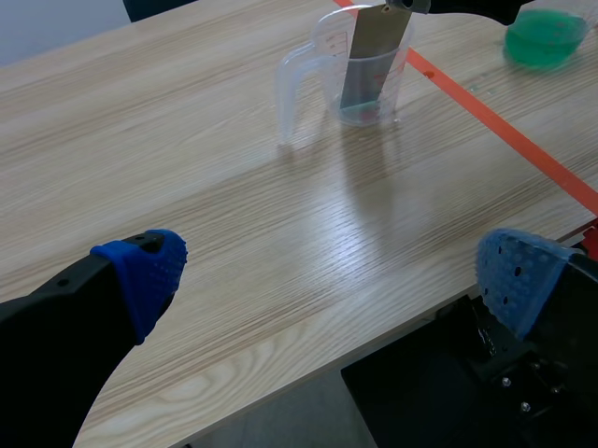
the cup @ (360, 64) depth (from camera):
0.31 m
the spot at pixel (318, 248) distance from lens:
0.31 m
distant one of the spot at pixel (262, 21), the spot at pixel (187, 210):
The spot at pixel (262, 21)
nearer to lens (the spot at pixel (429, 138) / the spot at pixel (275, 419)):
The spot at pixel (429, 138)
